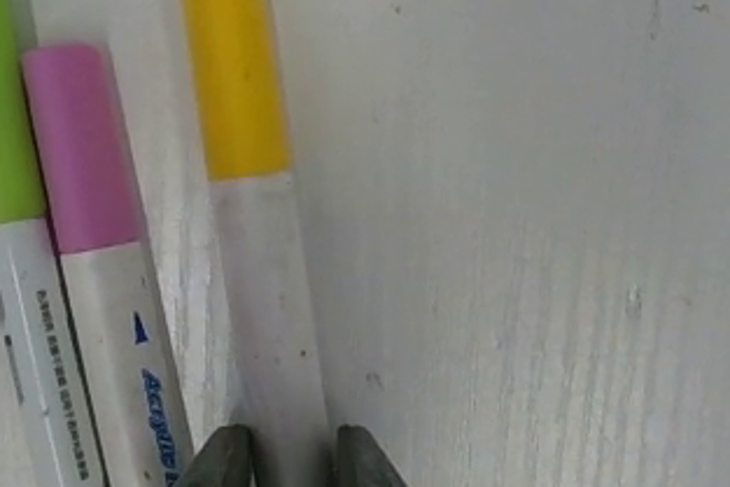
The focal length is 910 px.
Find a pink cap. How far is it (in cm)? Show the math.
Pixel: (71, 87)
Endpoints: (62, 45), (100, 249)
Apparent size = sqrt((100 - 62)**2 + (249 - 45)**2) = 208 px
Physical size ~ 3.1 cm
Distance = focal length * physical size / apparent size = 910 * 3.1 / 208 = 13.6 cm
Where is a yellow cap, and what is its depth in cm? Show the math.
Pixel: (227, 5)
Endpoints: (195, 75), (274, 64)
Apparent size = sqrt((274 - 195)**2 + (75 - 64)**2) = 80 px
Physical size ~ 1.2 cm
Distance = focal length * physical size / apparent size = 910 * 1.2 / 80 = 13.7 cm
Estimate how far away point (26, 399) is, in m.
0.143
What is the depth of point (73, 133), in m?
0.136
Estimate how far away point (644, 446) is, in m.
0.149
